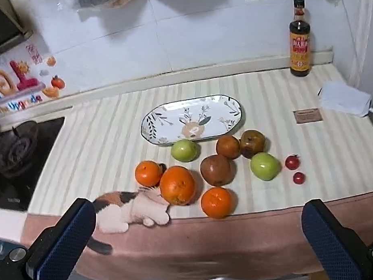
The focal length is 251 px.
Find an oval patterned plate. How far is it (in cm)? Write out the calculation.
Position in the image: (232, 113)
Edges: (140, 129), (243, 112)
Size in the image = √((243 - 140)² + (129 - 112)²) = 104 px
True size ≈ 28.3 cm
Distance = focal length × true size / size in the image = 251 × 28.3 / 104 = 68.3 cm
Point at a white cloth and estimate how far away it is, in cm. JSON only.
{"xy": [345, 98], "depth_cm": 60.1}
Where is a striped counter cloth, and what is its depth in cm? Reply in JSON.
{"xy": [103, 137], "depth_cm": 72.9}
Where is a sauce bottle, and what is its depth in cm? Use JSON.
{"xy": [300, 44], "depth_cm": 64.6}
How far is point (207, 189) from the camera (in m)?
0.537
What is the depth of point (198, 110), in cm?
70.5
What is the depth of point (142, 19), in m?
0.672
